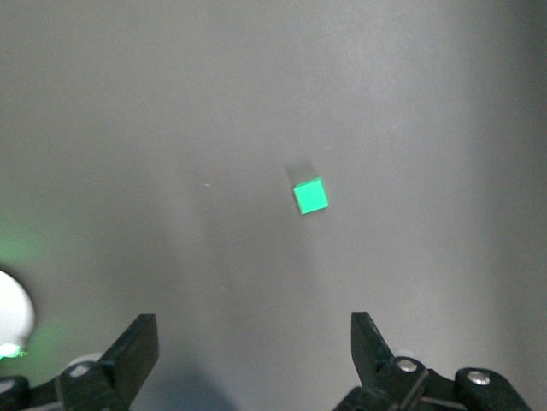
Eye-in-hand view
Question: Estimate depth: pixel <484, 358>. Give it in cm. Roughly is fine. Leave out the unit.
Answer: 47

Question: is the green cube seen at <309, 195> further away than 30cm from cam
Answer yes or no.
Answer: Yes.

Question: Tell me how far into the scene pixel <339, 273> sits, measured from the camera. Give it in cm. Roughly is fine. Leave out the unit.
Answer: 48

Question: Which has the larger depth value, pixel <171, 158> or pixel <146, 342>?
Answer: pixel <171, 158>

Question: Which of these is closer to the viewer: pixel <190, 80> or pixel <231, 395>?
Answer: pixel <190, 80>

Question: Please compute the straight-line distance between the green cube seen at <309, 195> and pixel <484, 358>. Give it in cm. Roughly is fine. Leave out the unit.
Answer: 35

